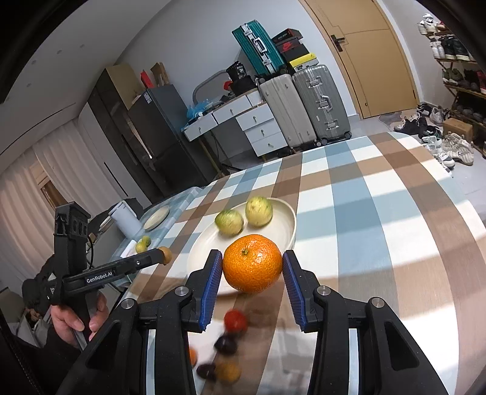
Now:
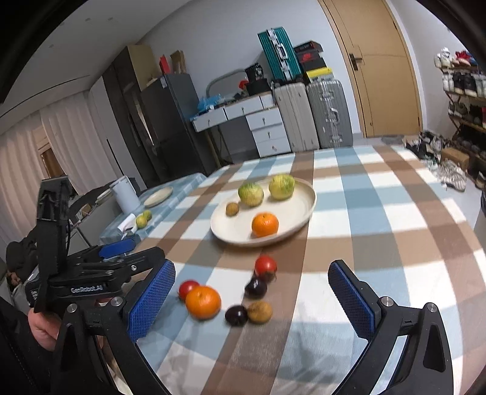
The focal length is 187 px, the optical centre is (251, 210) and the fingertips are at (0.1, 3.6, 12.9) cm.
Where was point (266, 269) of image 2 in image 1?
[233, 328]
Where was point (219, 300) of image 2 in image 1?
[195, 352]
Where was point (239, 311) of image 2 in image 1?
[207, 371]
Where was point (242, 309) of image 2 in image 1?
[212, 368]
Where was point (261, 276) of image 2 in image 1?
[231, 333]
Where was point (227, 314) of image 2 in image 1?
[198, 370]
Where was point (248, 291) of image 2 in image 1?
[218, 350]
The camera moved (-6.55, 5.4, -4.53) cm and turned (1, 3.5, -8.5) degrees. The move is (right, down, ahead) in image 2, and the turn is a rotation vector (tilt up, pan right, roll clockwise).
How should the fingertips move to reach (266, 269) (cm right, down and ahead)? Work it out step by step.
Same point in image 1: (233, 328)
Lens distortion: too large to triangulate
Estimated depth ≈ 21.1 cm
Right of the camera ≈ 1.8 cm
Down from the camera ≈ 6.9 cm
Offset = (right, down, depth) − fingertips = (1.8, 6.9, 21.1) − (0.1, 3.6, 12.9) = (1.7, 3.3, 8.2) cm
Between the fingers? no
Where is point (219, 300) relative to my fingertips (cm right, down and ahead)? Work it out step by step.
Same point in image 1: (195, 352)
Lens distortion: too large to triangulate
Estimated depth ≈ 19.5 cm
Right of the camera ≈ -3.7 cm
Down from the camera ≈ 10.3 cm
Offset = (right, down, depth) − fingertips = (-3.7, 10.3, 19.5) − (0.1, 3.6, 12.9) = (-3.8, 6.7, 6.6) cm
Between the fingers? no
